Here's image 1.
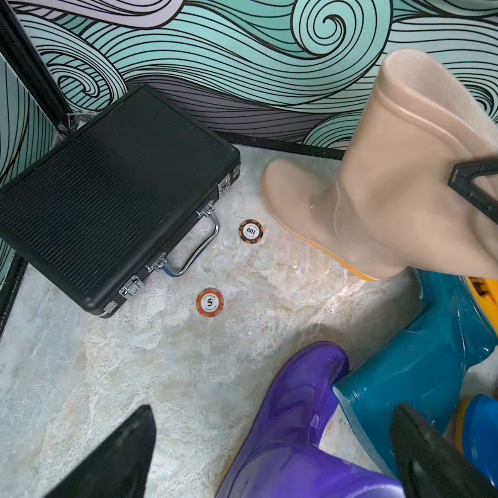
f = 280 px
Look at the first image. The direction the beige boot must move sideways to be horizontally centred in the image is left.
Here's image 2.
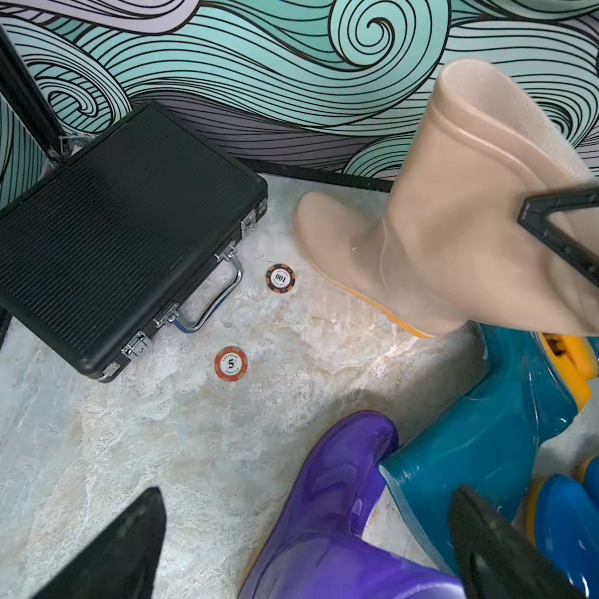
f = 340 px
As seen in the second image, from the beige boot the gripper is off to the left.
